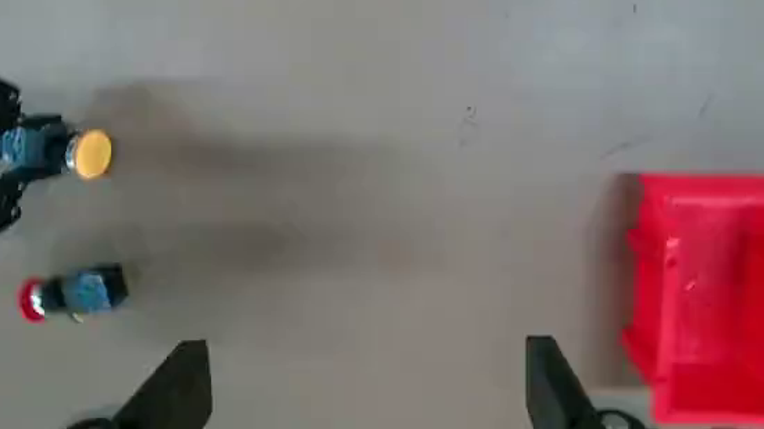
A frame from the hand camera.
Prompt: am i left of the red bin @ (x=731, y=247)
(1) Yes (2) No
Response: (1)

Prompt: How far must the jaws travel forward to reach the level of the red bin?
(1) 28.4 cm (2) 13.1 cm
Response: (1)

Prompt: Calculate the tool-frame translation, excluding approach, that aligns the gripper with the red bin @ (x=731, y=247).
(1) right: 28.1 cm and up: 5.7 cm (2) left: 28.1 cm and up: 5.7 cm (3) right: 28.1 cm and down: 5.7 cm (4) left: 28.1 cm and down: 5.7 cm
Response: (3)

